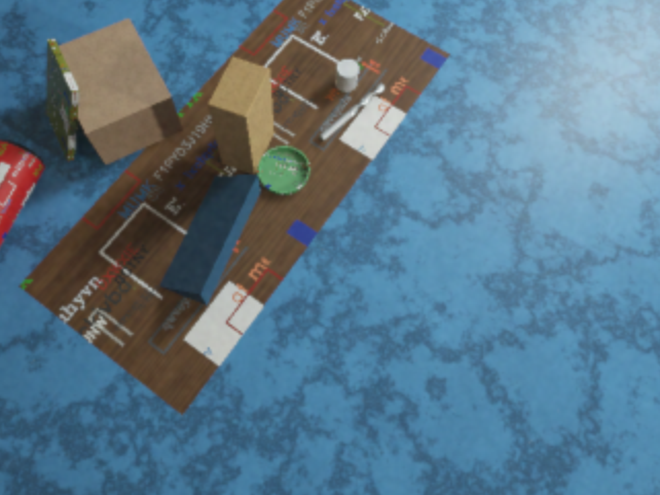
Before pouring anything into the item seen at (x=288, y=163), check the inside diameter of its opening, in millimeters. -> 50mm
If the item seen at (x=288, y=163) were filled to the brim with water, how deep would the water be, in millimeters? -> 6mm
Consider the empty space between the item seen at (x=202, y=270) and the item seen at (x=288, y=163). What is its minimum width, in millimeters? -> 6mm
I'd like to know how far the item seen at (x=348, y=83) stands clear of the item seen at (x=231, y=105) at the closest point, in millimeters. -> 90mm
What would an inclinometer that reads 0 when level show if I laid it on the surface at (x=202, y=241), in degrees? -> 40 deg
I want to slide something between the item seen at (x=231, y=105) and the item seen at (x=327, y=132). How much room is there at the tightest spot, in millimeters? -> 48mm
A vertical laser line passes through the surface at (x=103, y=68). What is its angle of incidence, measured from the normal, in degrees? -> 0 deg
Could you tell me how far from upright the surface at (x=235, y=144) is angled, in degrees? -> 0 deg
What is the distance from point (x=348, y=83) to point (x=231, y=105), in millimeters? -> 174mm
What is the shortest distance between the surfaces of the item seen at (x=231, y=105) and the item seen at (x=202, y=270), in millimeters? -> 15mm
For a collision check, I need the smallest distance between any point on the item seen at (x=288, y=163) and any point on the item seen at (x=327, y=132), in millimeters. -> 27mm
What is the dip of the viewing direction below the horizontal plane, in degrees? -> 71 deg
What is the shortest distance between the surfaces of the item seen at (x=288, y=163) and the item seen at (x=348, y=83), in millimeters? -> 91mm
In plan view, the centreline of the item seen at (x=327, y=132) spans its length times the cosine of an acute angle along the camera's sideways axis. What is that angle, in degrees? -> 45 deg
